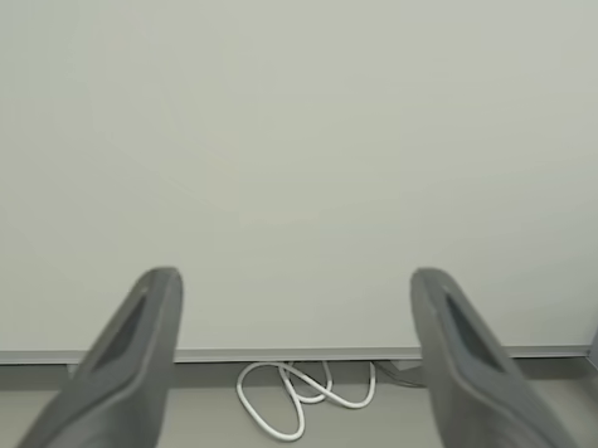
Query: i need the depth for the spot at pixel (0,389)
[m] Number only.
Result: 0.819
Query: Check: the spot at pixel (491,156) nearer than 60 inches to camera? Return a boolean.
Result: True
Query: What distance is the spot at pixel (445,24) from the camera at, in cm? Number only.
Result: 65.4
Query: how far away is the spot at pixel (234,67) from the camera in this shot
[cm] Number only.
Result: 65.2
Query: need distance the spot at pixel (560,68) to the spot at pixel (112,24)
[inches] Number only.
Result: 19.2
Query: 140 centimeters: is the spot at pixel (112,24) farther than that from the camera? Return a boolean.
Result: False
